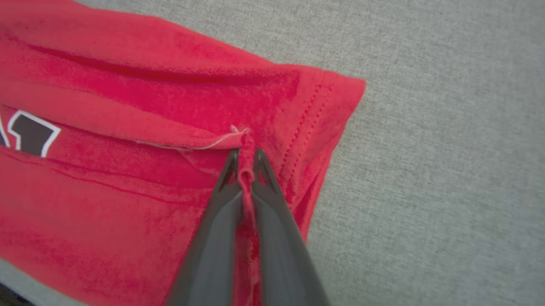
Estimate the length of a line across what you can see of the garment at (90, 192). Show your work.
Physical span: about 14.9 cm
Opposite edges: (60, 291), (145, 16)
Apparent span = sqrt((145 - 60)^2 + (291 - 16)^2) = 288 px
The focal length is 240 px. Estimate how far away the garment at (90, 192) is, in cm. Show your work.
Depth = focal length * physical span / apparent span = 240 * 14.9 / 288 = 12.4 cm
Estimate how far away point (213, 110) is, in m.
0.124
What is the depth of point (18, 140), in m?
0.132
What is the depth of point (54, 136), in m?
0.130
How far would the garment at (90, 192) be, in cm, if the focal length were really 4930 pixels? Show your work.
Depth = focal length * physical span / apparent span = 4930 * 14.9 / 288 = 255.1 cm
